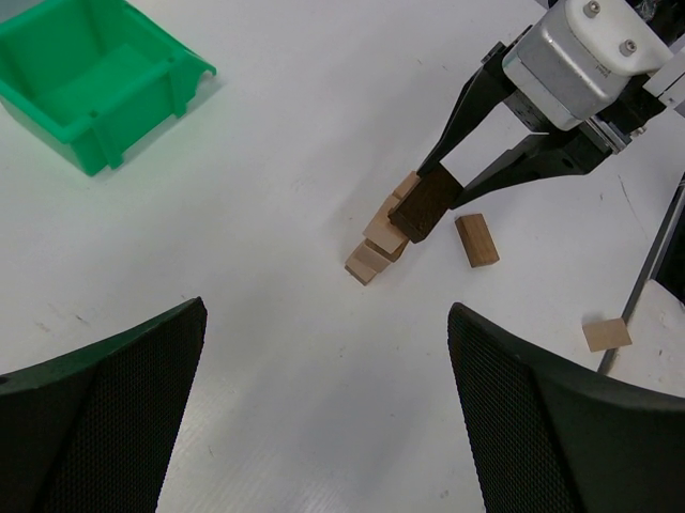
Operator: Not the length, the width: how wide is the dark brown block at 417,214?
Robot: 3.0 centimetres.
